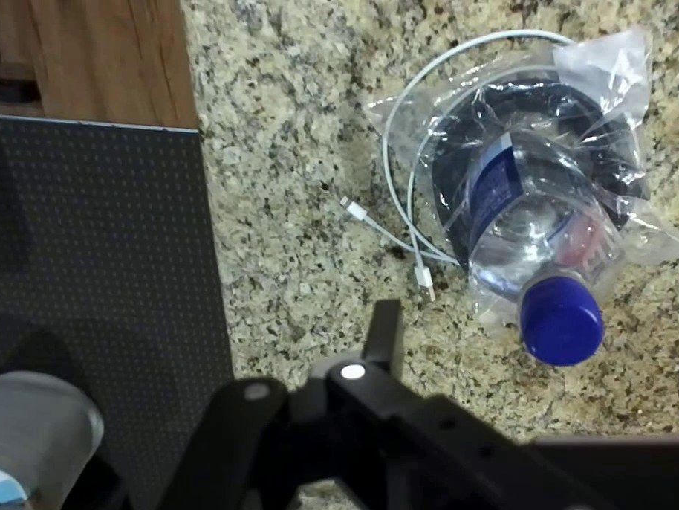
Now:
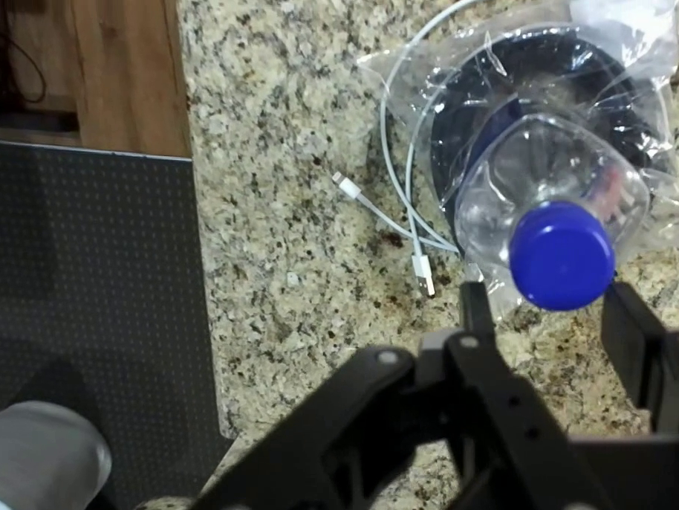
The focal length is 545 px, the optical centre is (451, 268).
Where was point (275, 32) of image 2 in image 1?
[283, 73]
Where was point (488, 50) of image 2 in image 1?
[482, 100]
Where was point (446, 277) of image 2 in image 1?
[444, 283]
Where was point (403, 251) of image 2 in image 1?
[405, 262]
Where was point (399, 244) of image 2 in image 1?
[401, 257]
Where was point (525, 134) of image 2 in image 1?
[527, 211]
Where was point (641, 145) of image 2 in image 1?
[618, 174]
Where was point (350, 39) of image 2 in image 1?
[353, 80]
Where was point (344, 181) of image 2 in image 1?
[351, 205]
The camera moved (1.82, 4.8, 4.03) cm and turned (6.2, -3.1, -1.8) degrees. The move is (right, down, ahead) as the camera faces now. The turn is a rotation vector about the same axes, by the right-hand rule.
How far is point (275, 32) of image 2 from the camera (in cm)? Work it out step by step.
In image 1: (283, 73)
Lens distortion: small
Without the rotation = (283, 73) rotated by (-6.2, 3.1, 1.8) degrees = (325, 135)
Parallax in y = 135 − 32 = 103 px
Pixels from centre = 135 − 268 = -133 px
Depth = (focal length × move down − pixels from centre × move ahead) / parallax = (545 × 4.8 − (-133) × 4.03) / 103 = (2616 − (-535.99)) / 103 = 3151.99 / 103 = 30.6 cm
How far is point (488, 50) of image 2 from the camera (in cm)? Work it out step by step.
In image 1: (482, 100)
Lens distortion: small
Without the rotation = (482, 100) rotated by (-6.2, 3.1, 1.8) degrees = (515, 164)
Parallax in y = 164 − 50 = 114 px
Pixels from centre = 164 − 268 = -104 px
Depth = (focal length × move down − pixels from centre × move ahead) / parallax = (545 × 4.8 − (-104) × 4.03) / 114 = (2616 − (-419.12)) / 114 = 3035.12 / 114 = 26.6 cm
